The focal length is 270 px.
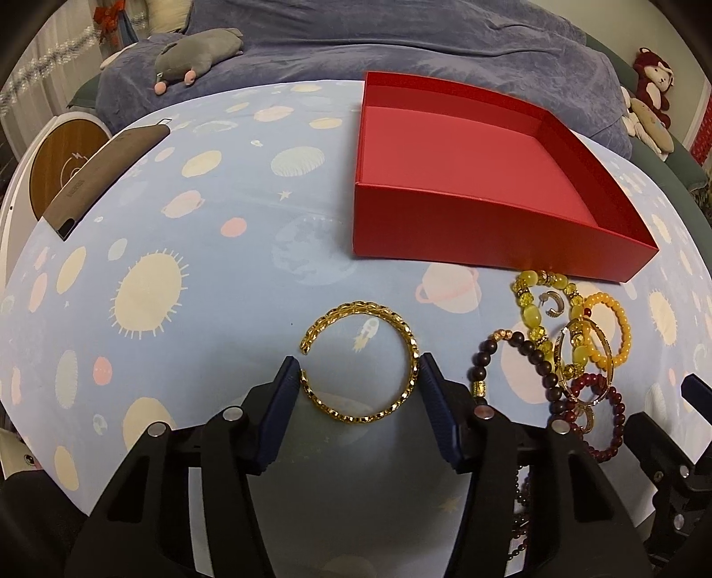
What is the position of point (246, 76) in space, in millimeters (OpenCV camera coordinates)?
(-350, -674, 622)

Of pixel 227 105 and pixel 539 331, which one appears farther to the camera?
pixel 227 105

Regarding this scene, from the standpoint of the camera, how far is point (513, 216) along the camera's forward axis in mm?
116

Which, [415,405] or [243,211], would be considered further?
[243,211]

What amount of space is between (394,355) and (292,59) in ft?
3.206

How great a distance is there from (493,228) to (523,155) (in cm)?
19.8

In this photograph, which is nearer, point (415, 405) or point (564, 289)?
point (415, 405)

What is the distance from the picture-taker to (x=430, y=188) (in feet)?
0.624

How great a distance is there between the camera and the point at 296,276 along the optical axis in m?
0.151

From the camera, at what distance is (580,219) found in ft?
0.614

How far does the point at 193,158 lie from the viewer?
0.225m

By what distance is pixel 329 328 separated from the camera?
136 mm

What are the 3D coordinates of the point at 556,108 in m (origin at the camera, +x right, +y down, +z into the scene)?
(0.711, -0.641, 0.610)

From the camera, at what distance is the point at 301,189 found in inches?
7.51

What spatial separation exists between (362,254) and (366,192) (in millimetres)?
44

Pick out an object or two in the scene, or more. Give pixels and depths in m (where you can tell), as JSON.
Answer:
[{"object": "brown flat case", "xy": [103, 177]}, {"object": "grey plush", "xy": [192, 48]}, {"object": "round wooden disc", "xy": [58, 164]}, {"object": "empty red box", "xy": [481, 240], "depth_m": 0.134}, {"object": "open gold cuff bangle", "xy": [400, 329]}]

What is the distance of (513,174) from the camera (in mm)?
212

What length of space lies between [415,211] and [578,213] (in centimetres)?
20.4
